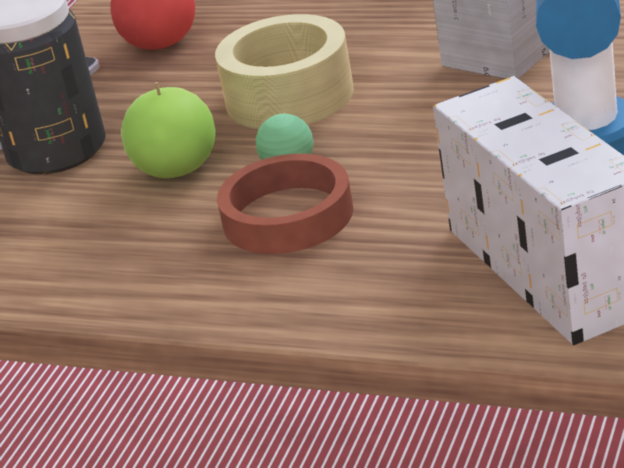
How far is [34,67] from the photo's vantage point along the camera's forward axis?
1237mm

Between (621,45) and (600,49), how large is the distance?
22.4cm

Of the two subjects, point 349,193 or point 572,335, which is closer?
point 572,335

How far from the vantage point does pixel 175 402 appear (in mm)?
2244

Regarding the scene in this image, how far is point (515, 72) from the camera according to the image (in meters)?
1.293

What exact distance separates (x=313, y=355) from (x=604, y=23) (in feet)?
0.959

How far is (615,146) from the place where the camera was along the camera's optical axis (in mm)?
1141

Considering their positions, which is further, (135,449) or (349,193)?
(135,449)

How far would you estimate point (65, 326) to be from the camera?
3.645 ft

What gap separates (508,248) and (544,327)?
56 mm

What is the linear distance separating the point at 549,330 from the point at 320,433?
1.144 m

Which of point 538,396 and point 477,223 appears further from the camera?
point 477,223

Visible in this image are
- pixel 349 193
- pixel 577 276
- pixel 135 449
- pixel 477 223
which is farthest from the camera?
pixel 135 449

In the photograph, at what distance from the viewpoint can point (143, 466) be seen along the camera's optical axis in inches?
84.30

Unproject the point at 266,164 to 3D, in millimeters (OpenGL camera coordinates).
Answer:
(-33, 51, -1202)

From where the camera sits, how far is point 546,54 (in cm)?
132.6

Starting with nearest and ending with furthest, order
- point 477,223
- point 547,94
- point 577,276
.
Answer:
point 577,276, point 477,223, point 547,94

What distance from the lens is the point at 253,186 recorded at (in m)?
1.203

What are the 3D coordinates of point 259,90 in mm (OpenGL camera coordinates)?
(-41, 111, -1277)

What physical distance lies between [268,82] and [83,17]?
0.328 metres

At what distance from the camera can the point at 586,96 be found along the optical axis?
1.134m

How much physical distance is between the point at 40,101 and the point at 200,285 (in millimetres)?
225

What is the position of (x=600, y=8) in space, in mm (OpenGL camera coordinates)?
(189, 148, -1086)
